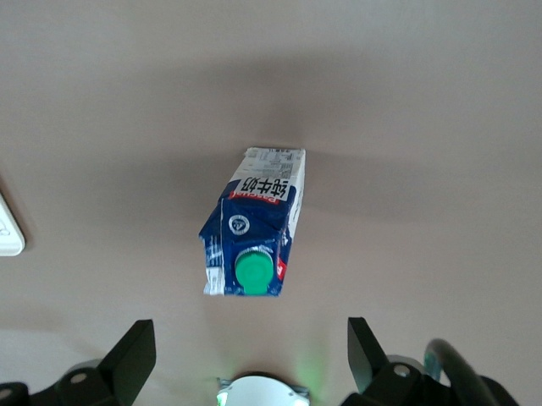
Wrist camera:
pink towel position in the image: No pink towel in view.
which nearer the spot at x=2, y=159 vs the printed paper milk: printed paper milk
